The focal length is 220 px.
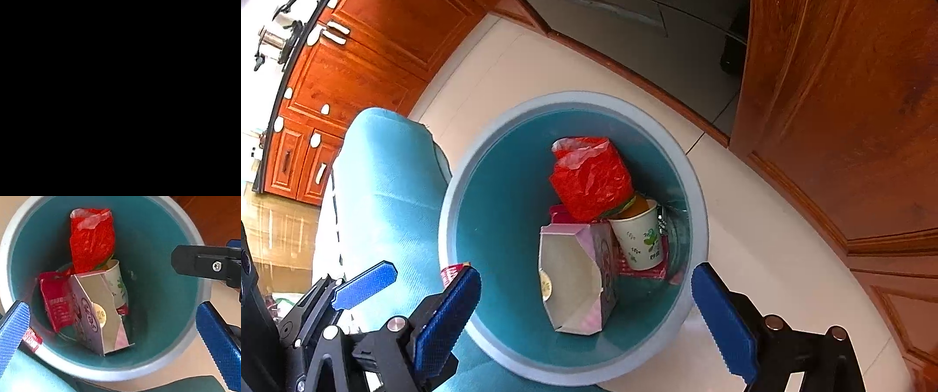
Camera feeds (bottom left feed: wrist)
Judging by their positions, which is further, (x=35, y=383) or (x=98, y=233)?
(x=98, y=233)

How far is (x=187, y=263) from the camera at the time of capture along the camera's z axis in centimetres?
12.6

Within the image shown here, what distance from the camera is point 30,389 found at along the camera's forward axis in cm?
13.2

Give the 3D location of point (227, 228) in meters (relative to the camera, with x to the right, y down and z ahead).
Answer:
(0.248, -0.137, 0.432)

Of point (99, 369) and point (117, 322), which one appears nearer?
point (99, 369)

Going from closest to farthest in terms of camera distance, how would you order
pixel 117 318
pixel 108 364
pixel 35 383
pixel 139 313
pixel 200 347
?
1. pixel 35 383
2. pixel 108 364
3. pixel 117 318
4. pixel 139 313
5. pixel 200 347

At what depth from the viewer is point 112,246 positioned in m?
0.328

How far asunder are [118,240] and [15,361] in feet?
0.875

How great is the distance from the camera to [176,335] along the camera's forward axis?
0.758ft

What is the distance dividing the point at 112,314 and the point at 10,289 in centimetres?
12.5

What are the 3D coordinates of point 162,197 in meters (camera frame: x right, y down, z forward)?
(0.054, -0.118, 0.245)

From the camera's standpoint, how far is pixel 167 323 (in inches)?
11.05

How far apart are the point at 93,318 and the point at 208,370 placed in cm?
57.1

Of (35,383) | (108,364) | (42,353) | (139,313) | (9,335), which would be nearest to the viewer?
(9,335)

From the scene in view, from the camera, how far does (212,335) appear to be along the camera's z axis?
0.099 meters

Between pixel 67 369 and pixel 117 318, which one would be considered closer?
pixel 67 369

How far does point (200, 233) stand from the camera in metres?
0.493

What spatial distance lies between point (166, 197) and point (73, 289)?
0.174m

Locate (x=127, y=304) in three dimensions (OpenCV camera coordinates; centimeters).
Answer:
(1.4, 2.2, 43.9)

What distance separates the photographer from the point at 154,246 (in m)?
0.322

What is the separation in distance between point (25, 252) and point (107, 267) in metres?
0.164

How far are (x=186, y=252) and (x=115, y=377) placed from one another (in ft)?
0.424

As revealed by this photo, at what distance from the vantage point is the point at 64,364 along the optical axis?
18.2 cm
